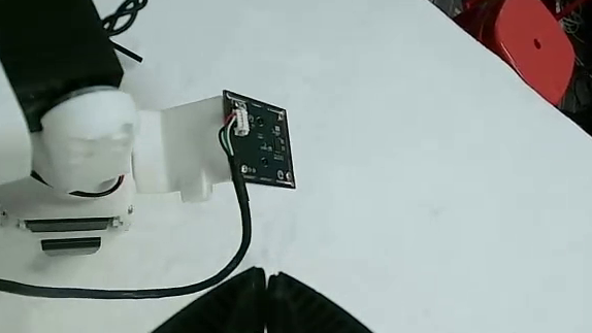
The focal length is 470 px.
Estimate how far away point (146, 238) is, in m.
0.294
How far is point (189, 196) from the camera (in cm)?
20.4
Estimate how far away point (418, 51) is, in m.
0.441
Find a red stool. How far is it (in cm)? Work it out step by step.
Pixel: (514, 24)
Endpoints: (487, 0), (572, 74)
Span in the image = √((572 − 487)² + (74 − 0)²) = 113 px
Physical span ≈ 29.0 cm
Distance from the camera = focal length × physical span ÷ span in the image = 470 × 29.0 ÷ 113 = 120.6 cm
